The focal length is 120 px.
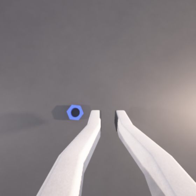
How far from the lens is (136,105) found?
0.174 m

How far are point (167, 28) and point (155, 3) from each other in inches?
1.99

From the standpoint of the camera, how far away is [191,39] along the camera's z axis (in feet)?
0.656

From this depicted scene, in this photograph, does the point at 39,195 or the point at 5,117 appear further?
the point at 5,117

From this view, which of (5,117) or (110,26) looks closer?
(5,117)

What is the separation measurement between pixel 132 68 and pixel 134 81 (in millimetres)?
21

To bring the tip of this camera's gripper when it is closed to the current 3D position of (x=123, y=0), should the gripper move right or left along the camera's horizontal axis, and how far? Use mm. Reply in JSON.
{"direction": "right", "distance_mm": 33}

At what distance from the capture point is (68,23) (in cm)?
18.3

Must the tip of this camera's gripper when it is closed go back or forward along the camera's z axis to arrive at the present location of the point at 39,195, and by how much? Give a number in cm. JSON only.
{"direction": "back", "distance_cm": 7.8}

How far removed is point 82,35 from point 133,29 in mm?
85

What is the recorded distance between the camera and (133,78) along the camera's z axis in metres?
0.180

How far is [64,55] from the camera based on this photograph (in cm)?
17.5

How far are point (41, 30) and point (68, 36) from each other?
1.62 inches

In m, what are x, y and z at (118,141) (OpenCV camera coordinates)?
(0.029, 0.061, 0.164)

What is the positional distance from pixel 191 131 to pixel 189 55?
0.410ft

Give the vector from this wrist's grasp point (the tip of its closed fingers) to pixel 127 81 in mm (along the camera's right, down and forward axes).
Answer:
(35, -46, 54)

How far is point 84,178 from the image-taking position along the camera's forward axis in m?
0.153

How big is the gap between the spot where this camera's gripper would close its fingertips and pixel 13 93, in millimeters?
135

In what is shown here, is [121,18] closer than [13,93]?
No

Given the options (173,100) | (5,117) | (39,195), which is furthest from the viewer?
(173,100)

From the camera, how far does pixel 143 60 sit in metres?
0.186

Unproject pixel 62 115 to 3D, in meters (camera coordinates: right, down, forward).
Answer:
(-0.050, 0.025, 0.162)

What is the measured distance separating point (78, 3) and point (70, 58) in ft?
0.320

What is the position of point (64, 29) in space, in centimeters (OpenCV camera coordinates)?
(-5.3, -10.7, 18.0)

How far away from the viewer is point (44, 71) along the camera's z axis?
16.8 centimetres

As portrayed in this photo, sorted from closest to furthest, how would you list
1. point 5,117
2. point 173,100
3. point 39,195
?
point 39,195
point 5,117
point 173,100

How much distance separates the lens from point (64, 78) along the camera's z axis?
0.170m
